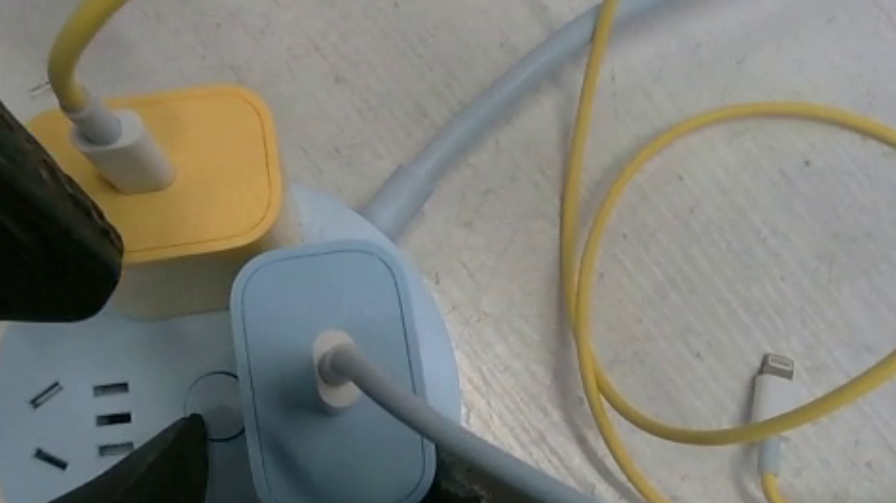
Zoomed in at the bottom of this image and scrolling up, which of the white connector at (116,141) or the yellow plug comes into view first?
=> the yellow plug
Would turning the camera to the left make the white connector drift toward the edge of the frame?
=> no
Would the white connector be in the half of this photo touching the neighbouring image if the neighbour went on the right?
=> no
